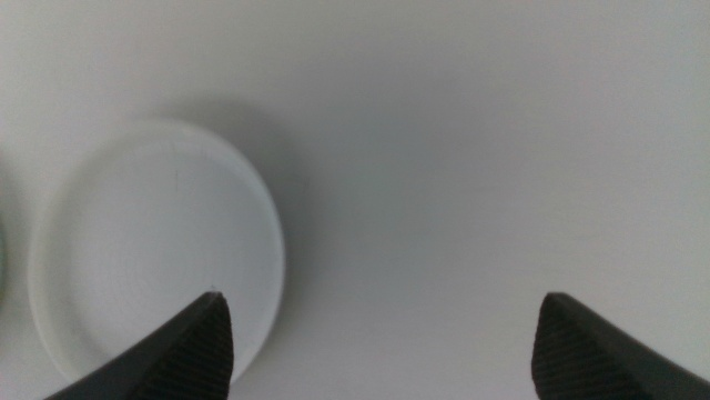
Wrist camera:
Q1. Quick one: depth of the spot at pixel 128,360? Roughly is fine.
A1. 9cm

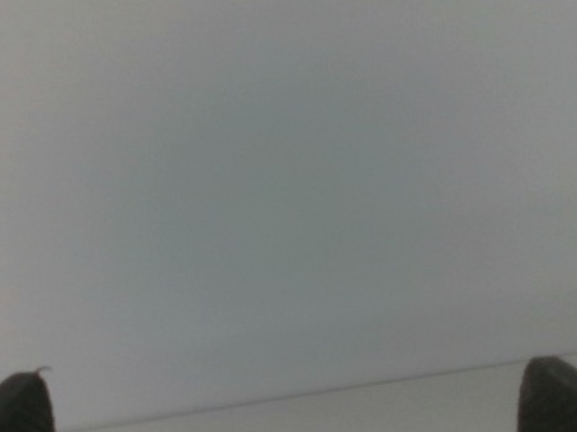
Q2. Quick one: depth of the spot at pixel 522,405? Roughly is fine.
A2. 12cm

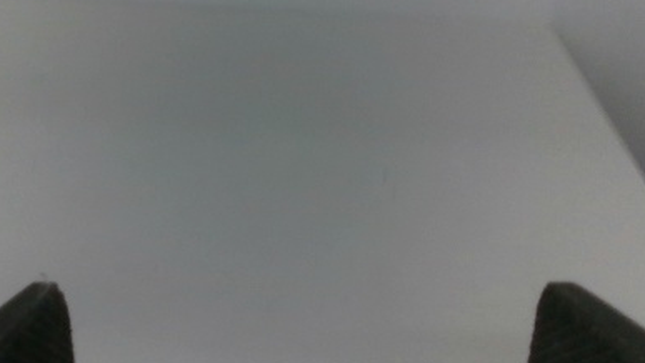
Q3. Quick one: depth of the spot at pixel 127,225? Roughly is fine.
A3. 39cm

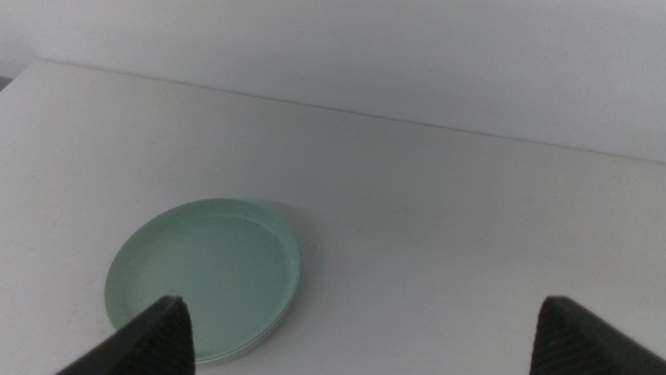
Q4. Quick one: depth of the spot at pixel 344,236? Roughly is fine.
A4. 60cm

